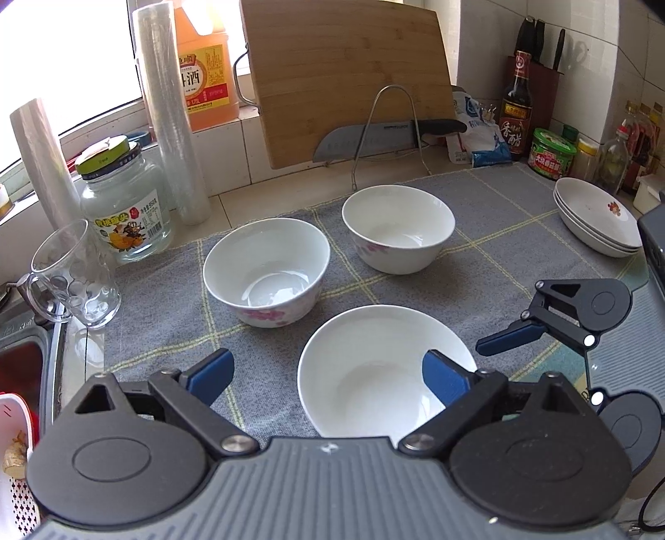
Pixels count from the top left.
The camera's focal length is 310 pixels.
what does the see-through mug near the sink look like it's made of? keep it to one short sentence it looks like it's made of clear glass.
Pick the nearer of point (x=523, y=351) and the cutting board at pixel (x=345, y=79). It looks like point (x=523, y=351) is nearer.
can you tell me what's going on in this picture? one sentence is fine a robot gripper is reaching over a kitchen counter where white bowls sit on a grey checked cloth, with a chopping board, a cleaver, jars and bottles around them.
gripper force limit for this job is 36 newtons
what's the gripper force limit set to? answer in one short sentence the gripper force limit is 36 newtons.
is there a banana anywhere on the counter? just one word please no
